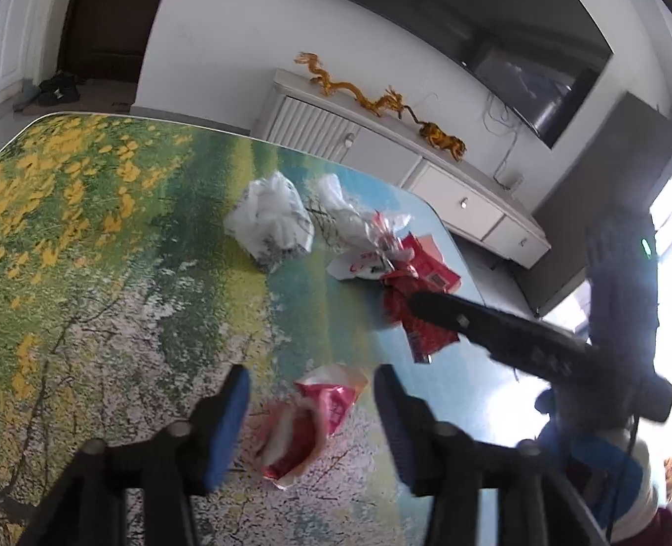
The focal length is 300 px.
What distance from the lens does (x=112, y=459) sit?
0.187ft

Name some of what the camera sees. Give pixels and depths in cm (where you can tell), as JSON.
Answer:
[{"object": "tabletop", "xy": [69, 254], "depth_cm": 14.0}, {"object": "clear bag", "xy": [341, 205]}, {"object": "crumpled pink wrapper", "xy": [304, 425]}, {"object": "white plastic bag", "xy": [269, 220], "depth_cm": 17.4}]

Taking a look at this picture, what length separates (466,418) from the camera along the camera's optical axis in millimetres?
207

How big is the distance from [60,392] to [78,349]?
2.6cm

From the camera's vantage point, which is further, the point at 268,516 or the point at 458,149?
the point at 458,149

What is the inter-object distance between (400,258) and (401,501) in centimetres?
16.9

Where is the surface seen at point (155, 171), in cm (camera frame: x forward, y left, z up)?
(22.7, 16.0, 9.5)

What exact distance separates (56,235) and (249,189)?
0.145 metres

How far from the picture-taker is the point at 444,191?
1266 millimetres

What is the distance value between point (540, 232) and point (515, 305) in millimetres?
471

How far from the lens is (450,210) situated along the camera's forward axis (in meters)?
1.352

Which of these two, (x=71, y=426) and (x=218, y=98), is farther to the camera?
(x=218, y=98)

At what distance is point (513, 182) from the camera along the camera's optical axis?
1595 millimetres

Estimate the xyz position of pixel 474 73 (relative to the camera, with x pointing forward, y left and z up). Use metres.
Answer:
(1.052, -0.644, 0.908)

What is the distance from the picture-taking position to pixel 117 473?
5.4cm

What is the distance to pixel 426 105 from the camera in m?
1.217

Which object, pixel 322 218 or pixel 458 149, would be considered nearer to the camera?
pixel 322 218

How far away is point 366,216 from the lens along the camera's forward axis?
254mm
